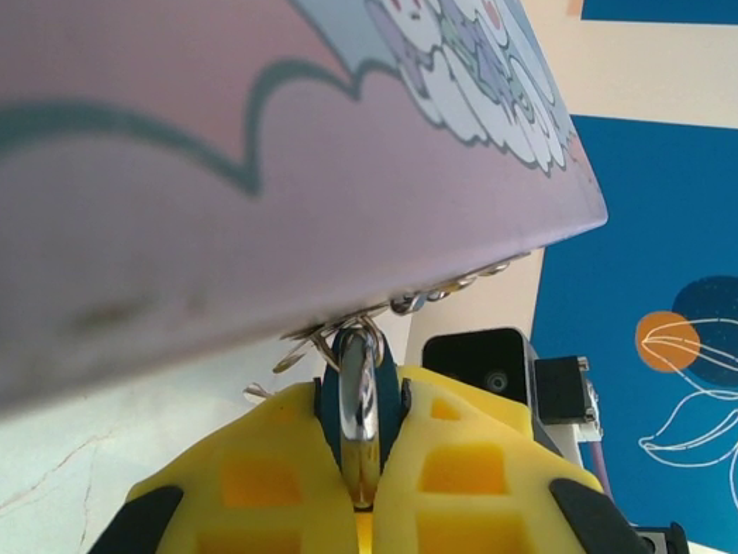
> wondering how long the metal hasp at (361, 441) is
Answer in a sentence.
The length of the metal hasp at (361, 441) is about 2 cm.
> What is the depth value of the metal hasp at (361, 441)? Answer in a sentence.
The photo places the metal hasp at (361, 441) at a depth of 7 cm.
